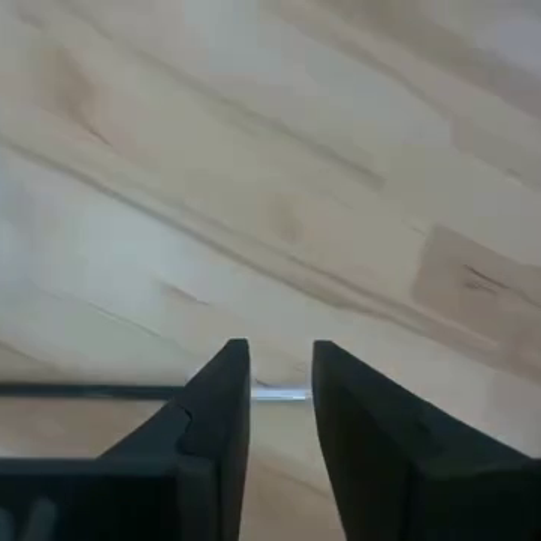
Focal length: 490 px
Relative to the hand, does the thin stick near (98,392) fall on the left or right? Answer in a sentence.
The thin stick near (98,392) lies to the gripper's left.

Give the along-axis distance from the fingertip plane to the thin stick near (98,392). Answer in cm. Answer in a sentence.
Moving straight along its axis, the tool tip reaches the level of the thin stick near (98,392) after 7.2 cm.

